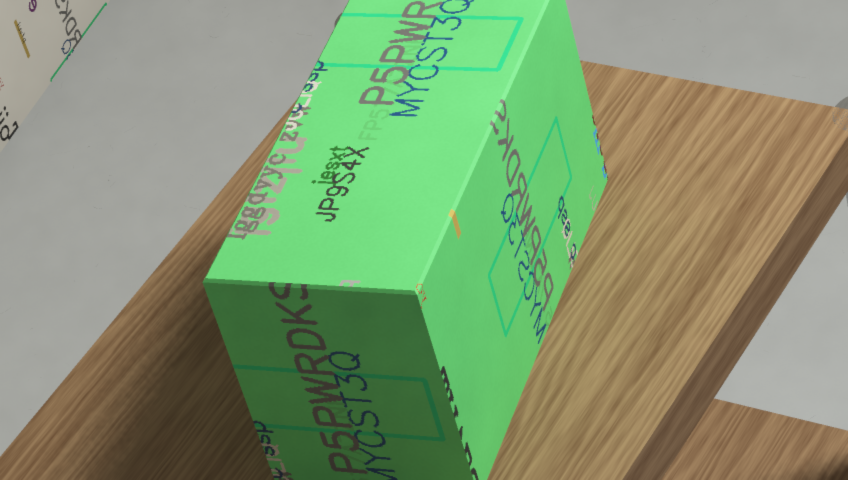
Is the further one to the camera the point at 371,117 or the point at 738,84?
the point at 738,84

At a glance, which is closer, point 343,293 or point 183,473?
point 343,293

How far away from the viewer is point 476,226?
0.802 m

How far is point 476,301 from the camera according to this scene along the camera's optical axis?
31.69 inches

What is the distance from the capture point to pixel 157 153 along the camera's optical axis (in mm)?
1927

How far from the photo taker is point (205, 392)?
871 mm

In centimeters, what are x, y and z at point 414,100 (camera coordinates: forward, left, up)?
(82.4, 0.3, 3.7)

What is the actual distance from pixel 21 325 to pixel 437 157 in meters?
1.058

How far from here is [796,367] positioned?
5.445 feet

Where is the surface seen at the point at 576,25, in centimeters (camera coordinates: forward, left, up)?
(193.0, -9.6, 13.4)

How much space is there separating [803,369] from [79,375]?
827 millimetres

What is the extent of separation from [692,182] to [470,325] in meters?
0.118

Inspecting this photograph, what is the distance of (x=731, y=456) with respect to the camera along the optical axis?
39.53 inches

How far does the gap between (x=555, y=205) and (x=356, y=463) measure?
0.096 metres

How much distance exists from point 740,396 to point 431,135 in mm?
865

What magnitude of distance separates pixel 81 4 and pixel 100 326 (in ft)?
0.994

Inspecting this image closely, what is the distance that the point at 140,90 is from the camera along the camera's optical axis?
1981 millimetres

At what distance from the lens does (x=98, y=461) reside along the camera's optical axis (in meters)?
0.859

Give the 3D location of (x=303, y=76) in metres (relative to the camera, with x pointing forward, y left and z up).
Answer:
(1.953, 0.076, 0.104)

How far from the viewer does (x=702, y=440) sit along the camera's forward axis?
1012mm

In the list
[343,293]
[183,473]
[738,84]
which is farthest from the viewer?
[738,84]

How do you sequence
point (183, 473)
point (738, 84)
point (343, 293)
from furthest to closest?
point (738, 84)
point (183, 473)
point (343, 293)
